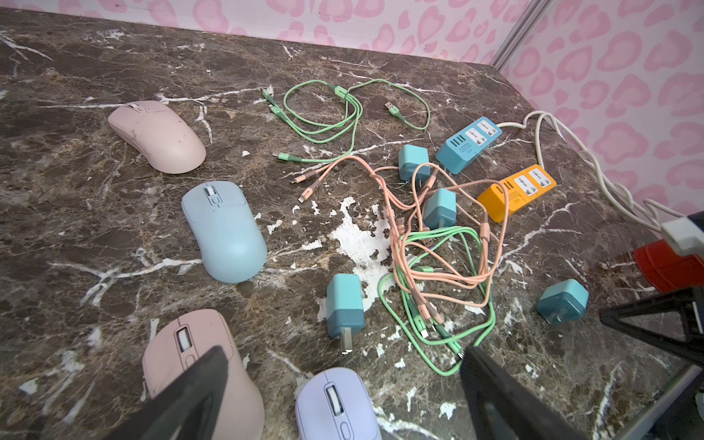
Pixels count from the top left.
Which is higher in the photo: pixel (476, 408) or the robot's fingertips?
The robot's fingertips.
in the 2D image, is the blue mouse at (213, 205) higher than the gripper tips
Yes.
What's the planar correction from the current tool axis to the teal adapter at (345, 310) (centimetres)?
0.1 centimeters to the right / 7.5 centimeters down.
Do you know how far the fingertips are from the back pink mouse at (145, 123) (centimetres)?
31.0 centimeters.
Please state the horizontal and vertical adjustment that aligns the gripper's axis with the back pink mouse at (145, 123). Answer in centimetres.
21.4 centimeters to the left / 5.5 centimeters up.
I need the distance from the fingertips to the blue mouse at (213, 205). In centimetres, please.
20.1 centimeters.
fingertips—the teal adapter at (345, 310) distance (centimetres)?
12.1 centimeters.
